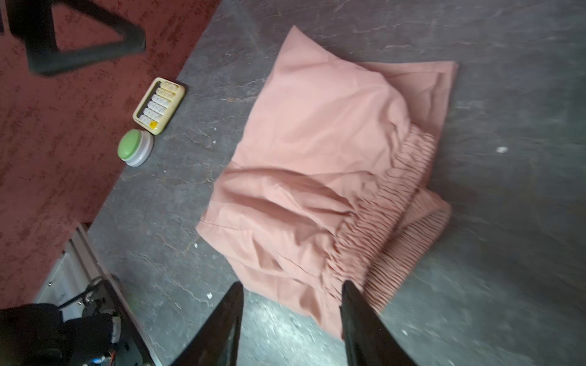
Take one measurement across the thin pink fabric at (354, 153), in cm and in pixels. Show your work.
Real size: about 33.0 cm
Edges: (281, 304), (398, 64)
Size in the image = sqrt((398 - 281)^2 + (304 - 64)^2) = 267 px
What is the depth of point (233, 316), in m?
0.077
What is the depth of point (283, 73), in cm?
26.9
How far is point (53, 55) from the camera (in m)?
0.151
